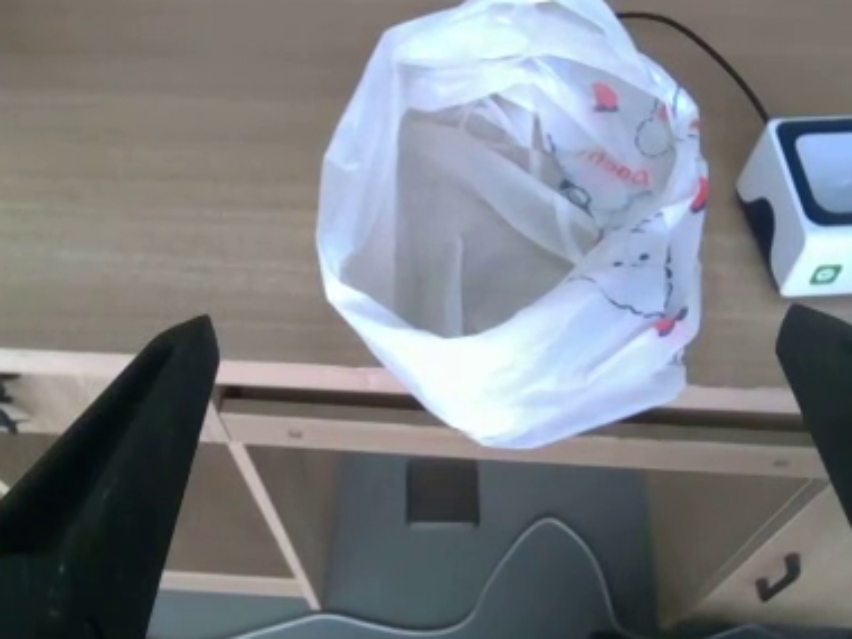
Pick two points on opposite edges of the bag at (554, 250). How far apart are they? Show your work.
True size ≈ 30.0 cm
Edge pixels: (376, 50), (679, 390)
Size in pixels = √((679 - 376)² + (390 - 50)²) = 455 px
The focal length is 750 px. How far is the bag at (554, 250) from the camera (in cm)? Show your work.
Depth = focal length · true size / size in pixels = 750 · 30.0 / 455 = 49.5 cm
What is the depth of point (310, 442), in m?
0.60
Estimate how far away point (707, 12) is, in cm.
69.9
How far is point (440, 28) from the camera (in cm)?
51.0
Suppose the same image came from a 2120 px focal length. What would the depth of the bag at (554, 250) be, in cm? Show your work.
Depth = focal length · true size / size in pixels = 2120 · 30.0 / 455 = 139.8 cm
